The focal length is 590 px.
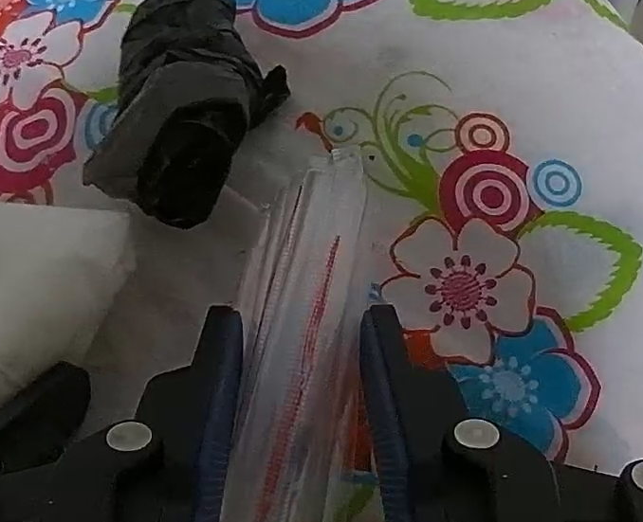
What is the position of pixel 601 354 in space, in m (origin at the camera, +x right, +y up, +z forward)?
(0.071, -0.026, 0.135)

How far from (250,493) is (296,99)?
0.13 metres

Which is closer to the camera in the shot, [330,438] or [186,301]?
[330,438]

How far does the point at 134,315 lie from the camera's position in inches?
6.18

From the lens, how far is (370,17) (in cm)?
20.4

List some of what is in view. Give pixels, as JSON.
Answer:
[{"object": "clear plastic packet", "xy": [304, 287]}]

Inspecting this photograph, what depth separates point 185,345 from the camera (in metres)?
0.15

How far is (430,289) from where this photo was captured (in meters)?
0.15

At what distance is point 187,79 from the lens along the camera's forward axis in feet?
0.45

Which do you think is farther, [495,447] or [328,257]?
[328,257]

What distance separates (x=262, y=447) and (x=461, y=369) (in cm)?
5.4

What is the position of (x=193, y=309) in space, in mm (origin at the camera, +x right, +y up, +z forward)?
(-34, -14, 156)

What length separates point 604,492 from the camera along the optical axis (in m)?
0.07

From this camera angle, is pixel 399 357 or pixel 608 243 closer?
pixel 399 357

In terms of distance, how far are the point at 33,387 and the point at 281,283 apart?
66mm

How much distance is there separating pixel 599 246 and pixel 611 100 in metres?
0.06

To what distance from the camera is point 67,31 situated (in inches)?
8.91

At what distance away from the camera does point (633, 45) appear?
0.600ft
